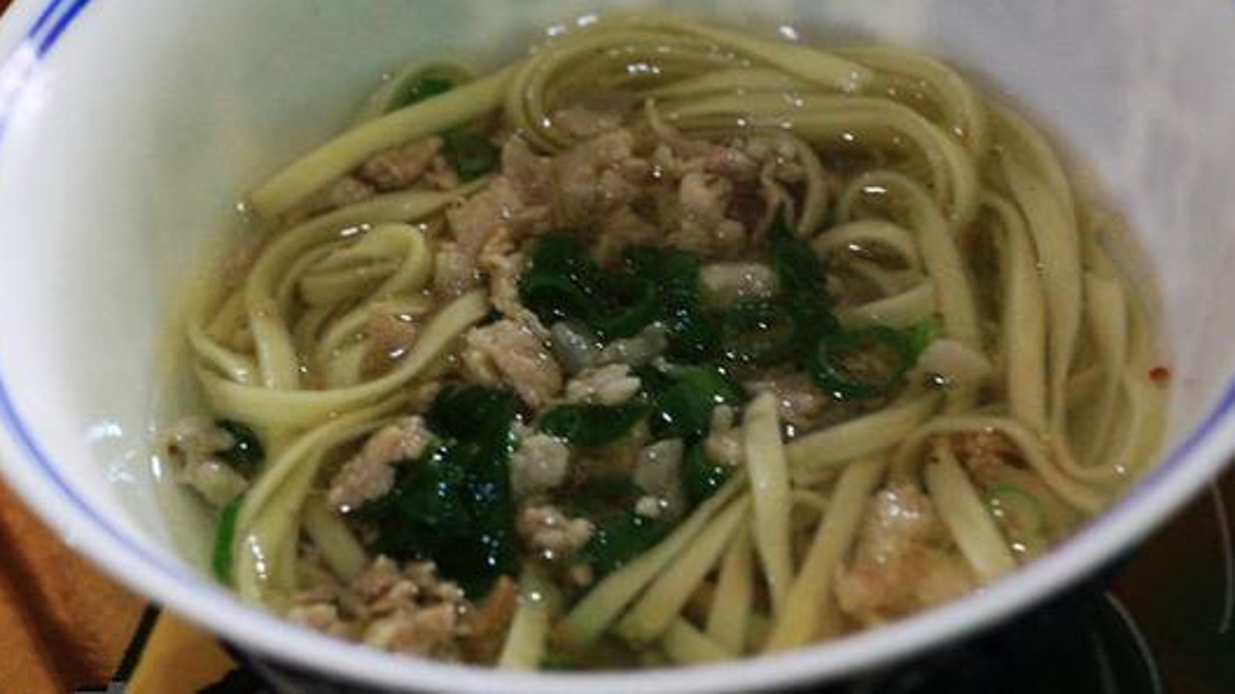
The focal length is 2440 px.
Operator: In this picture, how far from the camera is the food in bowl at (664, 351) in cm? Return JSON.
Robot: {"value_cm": 27.2}
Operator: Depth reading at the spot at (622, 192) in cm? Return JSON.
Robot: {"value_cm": 29.3}
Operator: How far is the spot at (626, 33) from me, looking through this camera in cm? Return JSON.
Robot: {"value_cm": 31.3}
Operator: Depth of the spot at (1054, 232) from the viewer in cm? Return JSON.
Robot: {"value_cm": 28.2}
